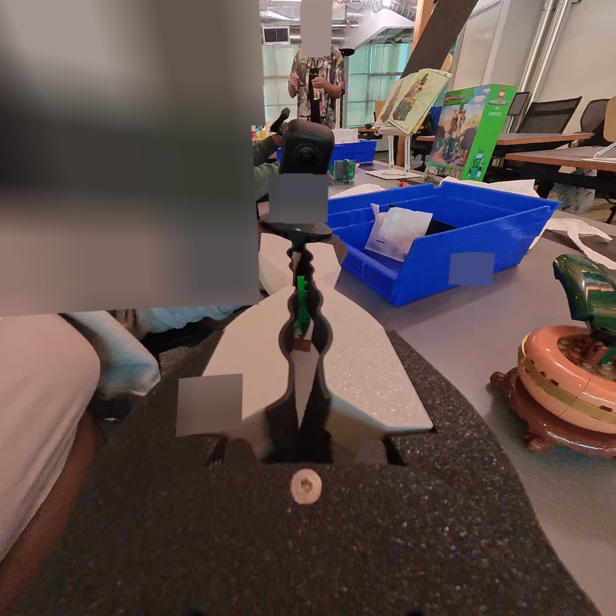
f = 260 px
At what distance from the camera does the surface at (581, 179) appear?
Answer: Close to 60.8 in.
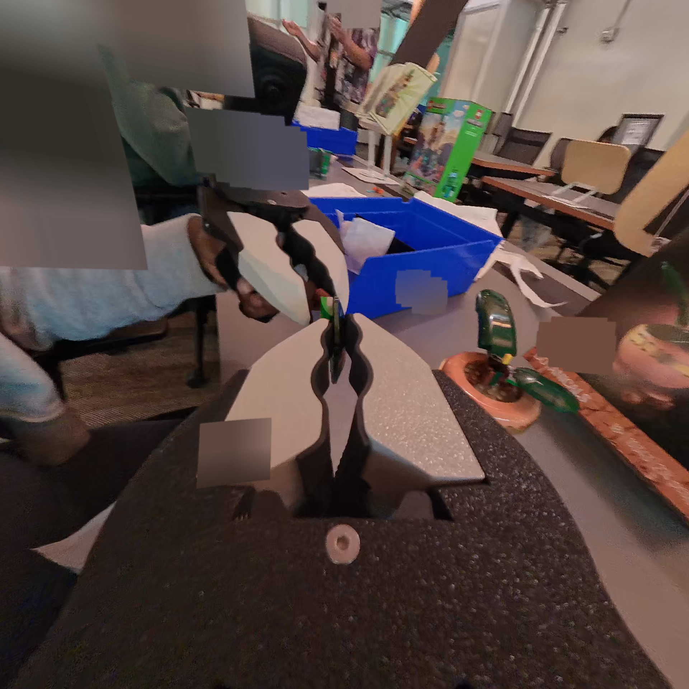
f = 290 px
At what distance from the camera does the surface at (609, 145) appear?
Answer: Close to 58.3 in.
